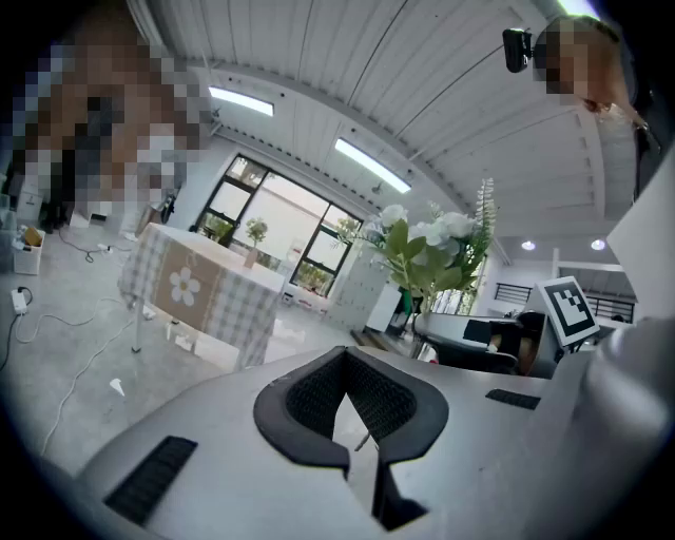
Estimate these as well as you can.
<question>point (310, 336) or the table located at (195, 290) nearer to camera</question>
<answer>table located at (195, 290)</answer>
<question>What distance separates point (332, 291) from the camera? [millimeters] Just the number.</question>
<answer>3773</answer>
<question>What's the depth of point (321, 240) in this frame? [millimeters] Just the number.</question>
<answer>3699</answer>
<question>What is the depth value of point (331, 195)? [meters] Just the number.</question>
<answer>3.534</answer>
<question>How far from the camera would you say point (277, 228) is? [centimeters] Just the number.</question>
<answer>340.4</answer>
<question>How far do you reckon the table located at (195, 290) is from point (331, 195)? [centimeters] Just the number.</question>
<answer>350.7</answer>
